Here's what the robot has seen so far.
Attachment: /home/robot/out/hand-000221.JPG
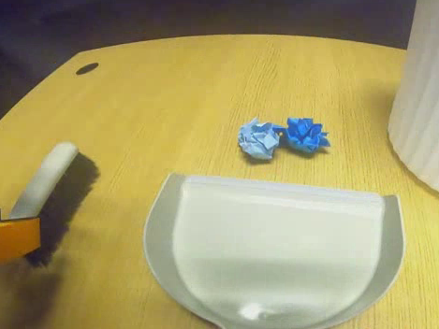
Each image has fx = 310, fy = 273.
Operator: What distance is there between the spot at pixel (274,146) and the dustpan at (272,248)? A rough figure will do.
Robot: 4 inches
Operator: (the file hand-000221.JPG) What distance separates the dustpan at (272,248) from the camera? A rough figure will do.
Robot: 8 inches
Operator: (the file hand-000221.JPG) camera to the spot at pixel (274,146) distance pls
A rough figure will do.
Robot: 11 inches
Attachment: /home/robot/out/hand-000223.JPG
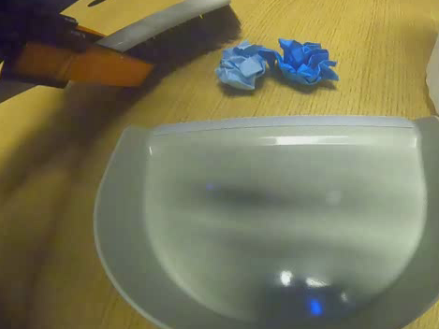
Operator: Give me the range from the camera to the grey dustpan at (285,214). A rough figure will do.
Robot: 6 inches
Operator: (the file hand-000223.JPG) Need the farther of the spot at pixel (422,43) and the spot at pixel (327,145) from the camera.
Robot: the spot at pixel (422,43)
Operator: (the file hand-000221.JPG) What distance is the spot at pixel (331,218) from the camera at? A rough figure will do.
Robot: 9 inches
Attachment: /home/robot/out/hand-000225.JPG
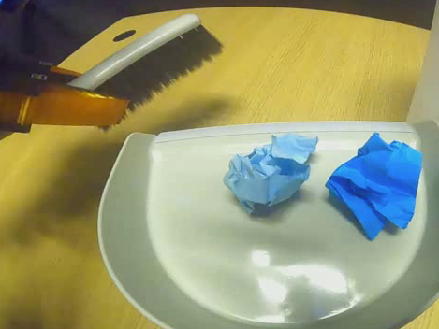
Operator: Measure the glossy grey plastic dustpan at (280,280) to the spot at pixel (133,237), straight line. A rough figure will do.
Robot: 3 inches
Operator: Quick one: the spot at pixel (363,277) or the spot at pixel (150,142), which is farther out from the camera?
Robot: the spot at pixel (150,142)
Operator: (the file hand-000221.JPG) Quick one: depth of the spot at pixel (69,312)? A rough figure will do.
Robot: 8 inches
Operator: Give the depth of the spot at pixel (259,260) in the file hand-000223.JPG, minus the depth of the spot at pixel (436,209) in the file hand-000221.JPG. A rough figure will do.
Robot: -3 inches
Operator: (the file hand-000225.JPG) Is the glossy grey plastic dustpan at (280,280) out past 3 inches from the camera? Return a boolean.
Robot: true
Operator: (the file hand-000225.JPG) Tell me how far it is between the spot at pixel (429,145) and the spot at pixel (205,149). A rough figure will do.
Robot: 5 inches
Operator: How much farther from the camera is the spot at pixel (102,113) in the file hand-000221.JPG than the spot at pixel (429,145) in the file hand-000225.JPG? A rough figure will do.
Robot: 9 inches
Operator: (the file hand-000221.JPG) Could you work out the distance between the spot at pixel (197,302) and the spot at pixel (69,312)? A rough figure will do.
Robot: 4 inches
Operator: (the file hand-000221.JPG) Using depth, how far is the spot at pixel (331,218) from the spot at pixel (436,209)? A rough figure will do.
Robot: 4 inches
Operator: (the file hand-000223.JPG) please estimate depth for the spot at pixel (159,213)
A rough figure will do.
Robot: 7 inches
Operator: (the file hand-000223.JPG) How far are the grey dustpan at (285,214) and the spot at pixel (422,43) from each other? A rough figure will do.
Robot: 10 inches
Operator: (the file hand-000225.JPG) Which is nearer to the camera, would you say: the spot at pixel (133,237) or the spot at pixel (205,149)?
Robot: the spot at pixel (133,237)
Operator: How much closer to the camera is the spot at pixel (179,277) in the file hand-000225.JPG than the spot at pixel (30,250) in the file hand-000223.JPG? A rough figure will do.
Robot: 2 inches
